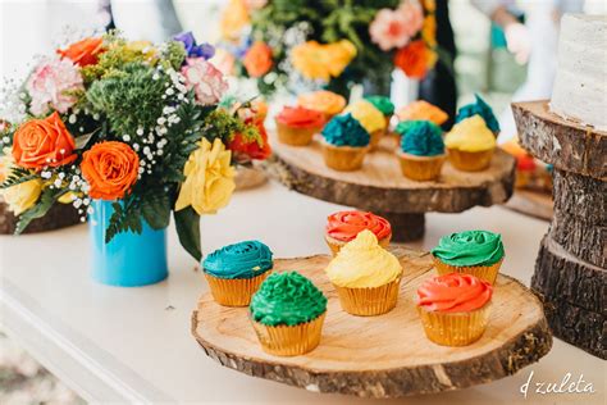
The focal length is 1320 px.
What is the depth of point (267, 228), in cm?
172.5
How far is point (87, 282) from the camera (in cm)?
152.8
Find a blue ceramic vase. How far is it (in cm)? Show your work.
Pixel: (126, 251)
Opposite edges: (89, 223), (161, 280)
Size in the image = sqrt((161 - 89)^2 + (280 - 223)^2) = 92 px
Real size: about 10.5 cm
Depth = focal length * real size / size in the image = 1320 * 10.5 / 92 = 150.7 cm
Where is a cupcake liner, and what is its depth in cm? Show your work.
Pixel: (290, 337)
Opposite edges: (259, 341), (320, 333)
Size in the image = sqrt((320 - 259)^2 + (341 - 333)^2) = 62 px
Real size: about 5.5 cm
Depth = focal length * real size / size in the image = 1320 * 5.5 / 62 = 117.1 cm
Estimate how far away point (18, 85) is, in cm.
148.6
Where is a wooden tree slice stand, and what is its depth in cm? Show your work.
Pixel: (382, 340)
Opposite edges: (197, 340), (551, 340)
Size in the image = 551 - 197 = 354 px
Real size: about 31.9 cm
Depth = focal length * real size / size in the image = 1320 * 31.9 / 354 = 118.9 cm
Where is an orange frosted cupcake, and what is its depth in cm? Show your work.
Pixel: (455, 308)
Opposite edges: (424, 330), (488, 283)
Size in the image = sqrt((488 - 424)^2 + (330 - 283)^2) = 79 px
Real size: about 7.1 cm
Depth = focal length * real size / size in the image = 1320 * 7.1 / 79 = 118.6 cm
